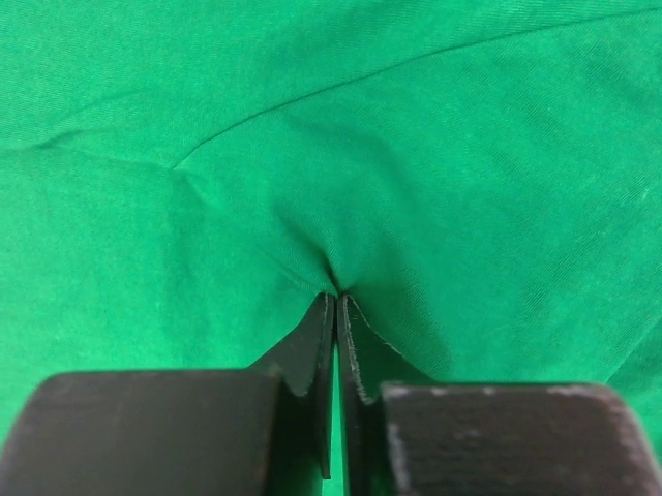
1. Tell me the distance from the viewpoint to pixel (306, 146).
13.2 cm.
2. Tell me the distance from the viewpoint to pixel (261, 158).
13.4 cm.
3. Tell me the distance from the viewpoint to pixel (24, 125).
13.7 cm.
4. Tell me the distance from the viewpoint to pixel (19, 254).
15.9 cm.
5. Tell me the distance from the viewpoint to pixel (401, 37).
11.6 cm.
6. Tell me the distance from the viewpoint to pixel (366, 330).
10.5 cm.
